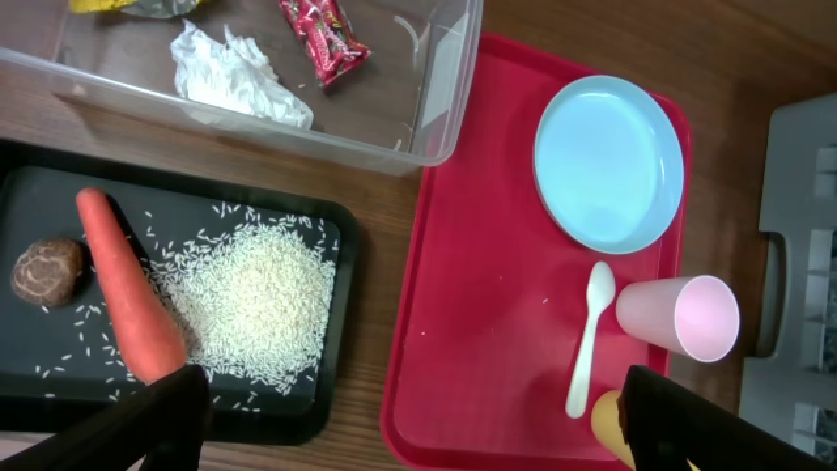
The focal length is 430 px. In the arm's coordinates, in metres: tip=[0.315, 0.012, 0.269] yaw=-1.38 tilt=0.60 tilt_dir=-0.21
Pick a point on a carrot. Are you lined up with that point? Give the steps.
Carrot: pixel (149, 339)
Spot straight below the gripper: (332, 305)
Error right in the image: about -0.127 m
Error up in the image: about -0.021 m
Image right, in the arm's axes = (cos(yaw), sin(yaw)) = (cos(-1.38), sin(-1.38)) = (0.190, -0.982)
Image up, in the arm's axes = (-sin(yaw), cos(yaw)) = (0.982, 0.190)
Move = error right * image right + error up * image up = -0.127 * (0.190, -0.982) + (-0.021) * (0.982, 0.190) = (-0.045, 0.121) m
Target = tip + move = (0.315, 0.012) + (-0.045, 0.121) = (0.270, 0.133) m
Length of the move = sqrt((-0.045)^2 + 0.121^2) = 0.129 m
Lined up (within 0.02 m)? 0.129 >= 0.02, so no
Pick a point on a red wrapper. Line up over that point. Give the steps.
Red wrapper: pixel (318, 20)
Spot straight below the gripper: (332, 305)
Error right in the image: about -0.021 m
Error up in the image: about 0.235 m
Image right, in the arm's axes = (cos(yaw), sin(yaw)) = (cos(-1.38), sin(-1.38)) = (0.190, -0.982)
Image up, in the arm's axes = (-sin(yaw), cos(yaw)) = (0.982, 0.190)
Move = error right * image right + error up * image up = -0.021 * (0.190, -0.982) + 0.235 * (0.982, 0.190) = (0.227, 0.065) m
Target = tip + move = (0.315, 0.012) + (0.227, 0.065) = (0.542, 0.077) m
Length of the move = sqrt(0.227^2 + 0.065^2) = 0.236 m
Lined up already (within 0.02 m)? 0.236 >= 0.02, so no
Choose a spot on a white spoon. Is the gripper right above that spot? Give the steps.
White spoon: pixel (603, 283)
Spot straight below the gripper: (332, 305)
Error right in the image: about 0.274 m
Error up in the image: about 0.019 m
Image right, in the arm's axes = (cos(yaw), sin(yaw)) = (cos(-1.38), sin(-1.38)) = (0.190, -0.982)
Image up, in the arm's axes = (-sin(yaw), cos(yaw)) = (0.982, 0.190)
Move = error right * image right + error up * image up = 0.274 * (0.190, -0.982) + 0.019 * (0.982, 0.190) = (0.071, -0.265) m
Target = tip + move = (0.315, 0.012) + (0.071, -0.265) = (0.386, -0.253) m
Length of the move = sqrt(0.071^2 + (-0.265)^2) = 0.274 m
Lined up (within 0.02 m)? 0.274 >= 0.02, so no
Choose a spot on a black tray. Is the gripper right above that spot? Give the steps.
Black tray: pixel (45, 174)
Spot straight below the gripper: (332, 305)
Error right in the image: about -0.214 m
Error up in the image: about 0.096 m
Image right, in the arm's axes = (cos(yaw), sin(yaw)) = (cos(-1.38), sin(-1.38)) = (0.190, -0.982)
Image up, in the arm's axes = (-sin(yaw), cos(yaw)) = (0.982, 0.190)
Move = error right * image right + error up * image up = -0.214 * (0.190, -0.982) + 0.096 * (0.982, 0.190) = (0.054, 0.228) m
Target = tip + move = (0.315, 0.012) + (0.054, 0.228) = (0.369, 0.240) m
Length of the move = sqrt(0.054^2 + 0.228^2) = 0.234 m
Lined up (within 0.02 m)? 0.234 >= 0.02, so no
